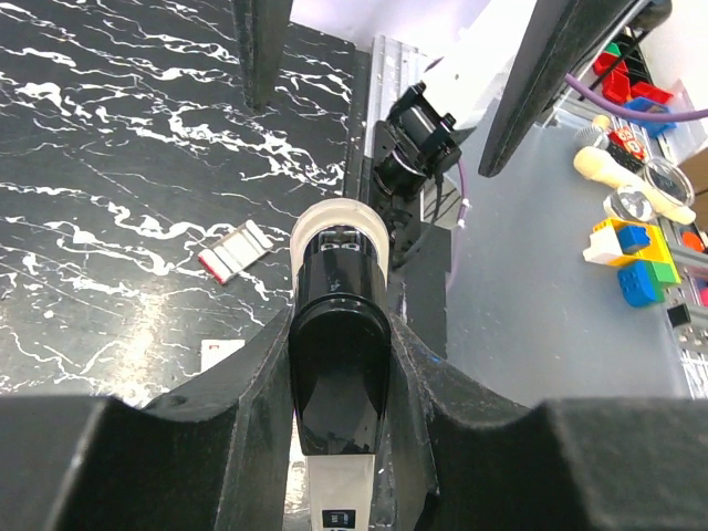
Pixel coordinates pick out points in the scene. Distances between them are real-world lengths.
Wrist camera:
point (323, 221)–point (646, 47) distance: 344.0cm
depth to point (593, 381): 54.6cm
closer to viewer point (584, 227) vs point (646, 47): point (584, 227)
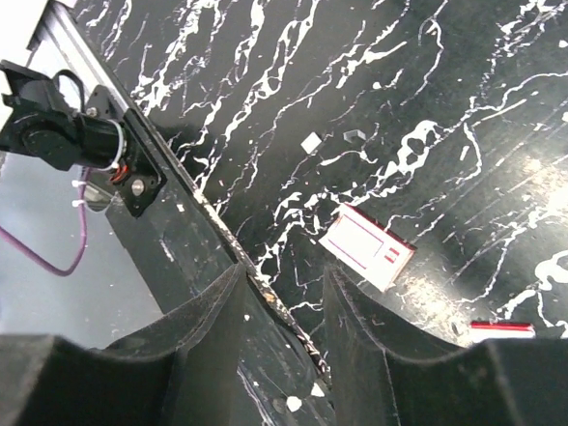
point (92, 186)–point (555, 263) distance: 53.3cm
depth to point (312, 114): 34.6cm
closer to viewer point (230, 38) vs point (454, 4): point (454, 4)
